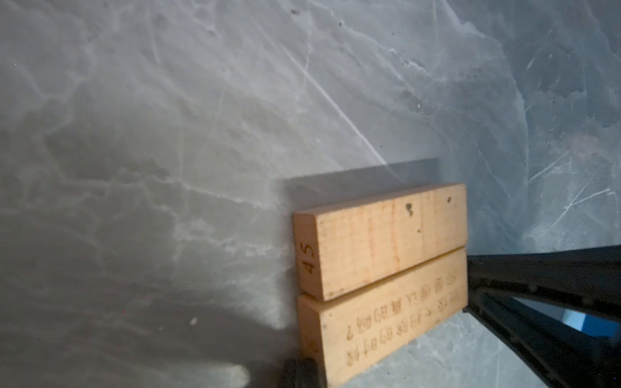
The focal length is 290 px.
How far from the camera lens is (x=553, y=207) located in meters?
0.205

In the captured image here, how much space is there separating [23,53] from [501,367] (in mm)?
244

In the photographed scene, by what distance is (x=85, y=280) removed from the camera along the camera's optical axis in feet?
0.215

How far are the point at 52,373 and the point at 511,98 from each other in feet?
0.727

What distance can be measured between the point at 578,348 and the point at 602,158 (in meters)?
0.210

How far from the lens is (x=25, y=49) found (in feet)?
0.198

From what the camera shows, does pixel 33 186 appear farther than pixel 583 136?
No

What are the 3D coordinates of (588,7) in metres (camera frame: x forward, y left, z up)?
(0.226, -0.202, 0.126)

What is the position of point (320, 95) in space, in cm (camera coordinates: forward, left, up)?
(10.0, -0.3, 3.1)

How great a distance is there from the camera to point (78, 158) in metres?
0.065

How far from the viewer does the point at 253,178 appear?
8.8 cm

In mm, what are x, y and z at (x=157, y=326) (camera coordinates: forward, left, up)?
(74, 41, -33)

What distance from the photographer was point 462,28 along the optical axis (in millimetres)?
143

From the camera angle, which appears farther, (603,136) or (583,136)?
(603,136)

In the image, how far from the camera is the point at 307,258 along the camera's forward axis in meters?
0.089

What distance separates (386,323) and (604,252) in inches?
3.28

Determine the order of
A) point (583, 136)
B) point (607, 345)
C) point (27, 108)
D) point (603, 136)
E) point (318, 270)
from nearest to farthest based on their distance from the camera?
1. point (27, 108)
2. point (318, 270)
3. point (607, 345)
4. point (583, 136)
5. point (603, 136)

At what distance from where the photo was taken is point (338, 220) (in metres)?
0.086

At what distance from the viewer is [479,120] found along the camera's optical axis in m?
0.153

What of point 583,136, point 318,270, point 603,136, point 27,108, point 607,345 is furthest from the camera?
point 603,136

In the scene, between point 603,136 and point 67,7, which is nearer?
point 67,7

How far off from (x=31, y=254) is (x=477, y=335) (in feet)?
0.627

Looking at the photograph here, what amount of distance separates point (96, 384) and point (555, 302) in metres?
0.145
